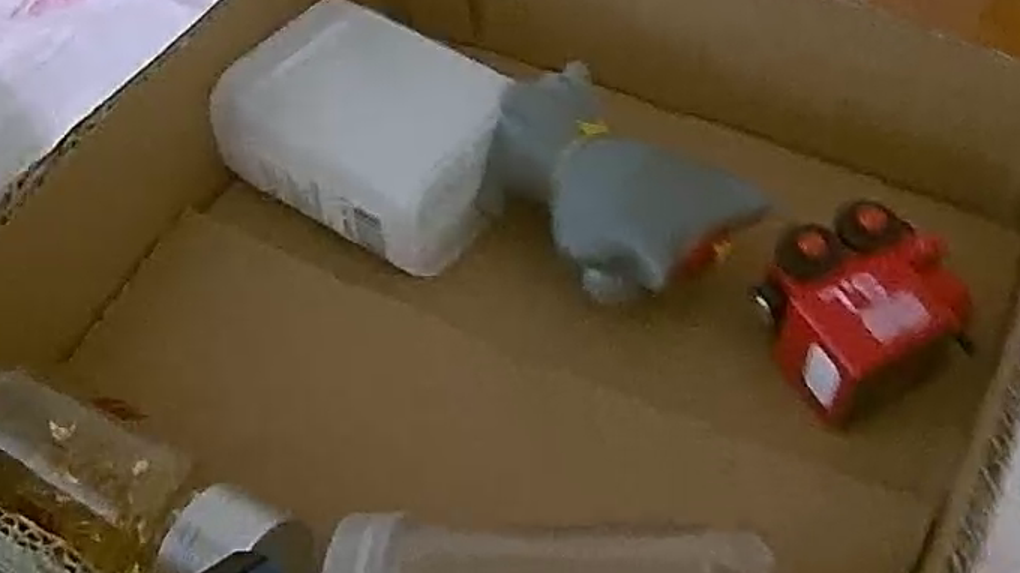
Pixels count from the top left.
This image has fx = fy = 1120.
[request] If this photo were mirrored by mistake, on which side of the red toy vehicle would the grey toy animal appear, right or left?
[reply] right
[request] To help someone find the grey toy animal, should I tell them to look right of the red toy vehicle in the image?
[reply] no
